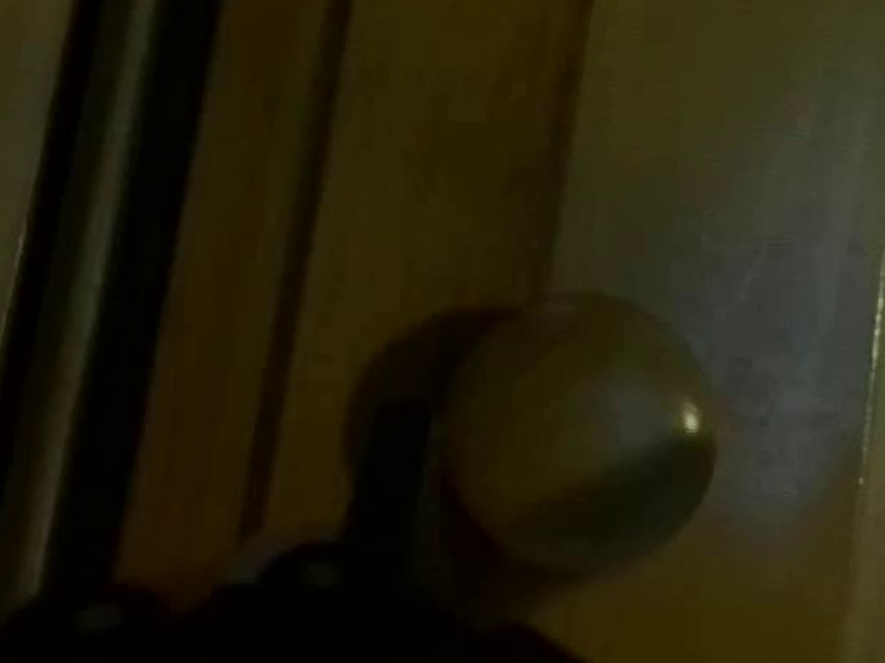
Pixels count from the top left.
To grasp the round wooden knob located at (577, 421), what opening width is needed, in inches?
Maybe 1.8 in.
